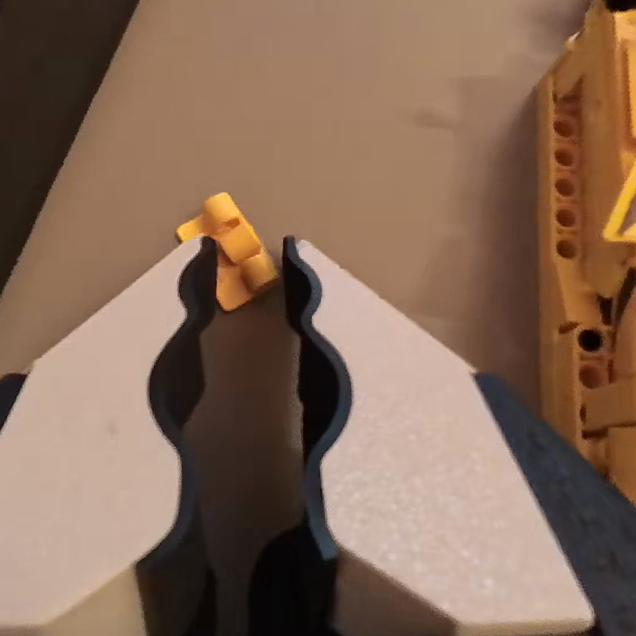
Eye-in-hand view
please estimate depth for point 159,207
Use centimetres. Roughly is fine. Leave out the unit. 16
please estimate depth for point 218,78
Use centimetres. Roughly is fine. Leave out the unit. 17
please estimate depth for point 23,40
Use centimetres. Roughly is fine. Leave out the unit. 14
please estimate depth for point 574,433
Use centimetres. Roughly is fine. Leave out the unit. 14
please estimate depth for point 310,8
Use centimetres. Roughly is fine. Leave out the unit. 18
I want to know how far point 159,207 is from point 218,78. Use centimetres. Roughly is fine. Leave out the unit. 4
